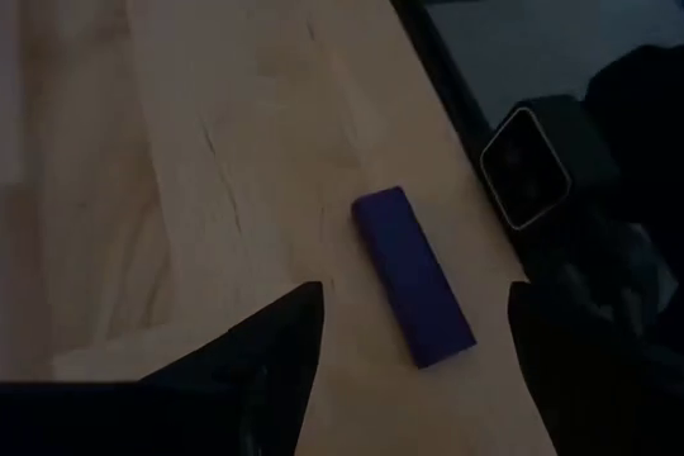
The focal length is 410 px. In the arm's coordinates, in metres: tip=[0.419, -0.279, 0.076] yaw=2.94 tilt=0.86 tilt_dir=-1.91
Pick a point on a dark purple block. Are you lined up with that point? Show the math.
Dark purple block: at (426, 309)
Spot straight below the gripper: (379, 355)
Gap right in the picture ~ 0.017 m
Gap up in the picture ~ 0.016 m
Picture right, in the arm's axes = (cos(yaw), sin(yaw)) = (cos(2.94), sin(2.94)) = (-0.980, 0.200)
Picture up, in the arm's axes = (-sin(yaw), cos(yaw)) = (-0.200, -0.980)
Move = gap right * picture right + gap up * picture up = 0.017 * (-0.980, 0.200) + 0.016 * (-0.200, -0.980) = (-0.020, -0.012) m
Goal = tip + move = (0.419, -0.279) + (-0.020, -0.012) = (0.399, -0.291) m
Distance to move = sqrt((-0.020)**2 + (-0.012)**2) = 0.023 m
Lined up (within 0.02 m)? 0.023 >= 0.02, so no
